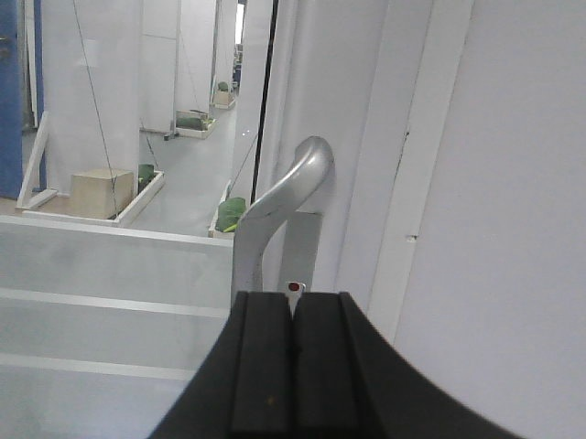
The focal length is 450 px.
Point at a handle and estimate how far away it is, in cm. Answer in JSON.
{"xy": [276, 206], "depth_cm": 30.6}
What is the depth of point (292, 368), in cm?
8.6
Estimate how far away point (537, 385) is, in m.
0.446
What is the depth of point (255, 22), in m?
0.394
